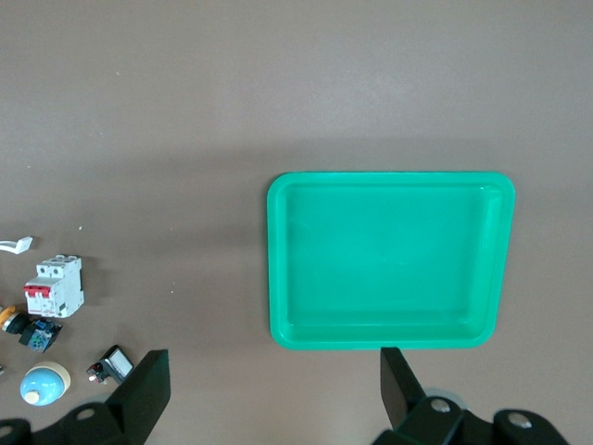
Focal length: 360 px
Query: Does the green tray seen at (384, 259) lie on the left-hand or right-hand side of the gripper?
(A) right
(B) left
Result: A
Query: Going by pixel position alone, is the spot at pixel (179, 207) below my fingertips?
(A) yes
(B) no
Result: B
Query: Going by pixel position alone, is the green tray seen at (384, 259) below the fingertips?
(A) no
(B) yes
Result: A
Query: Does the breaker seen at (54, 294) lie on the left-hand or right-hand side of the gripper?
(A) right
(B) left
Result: B
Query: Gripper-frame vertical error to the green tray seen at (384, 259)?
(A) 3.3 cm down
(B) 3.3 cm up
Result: A
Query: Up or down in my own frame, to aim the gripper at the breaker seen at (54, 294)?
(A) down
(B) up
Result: A
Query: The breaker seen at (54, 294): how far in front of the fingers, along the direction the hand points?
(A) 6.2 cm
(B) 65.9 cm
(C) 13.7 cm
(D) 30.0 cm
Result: D
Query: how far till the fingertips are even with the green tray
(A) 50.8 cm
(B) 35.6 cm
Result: B
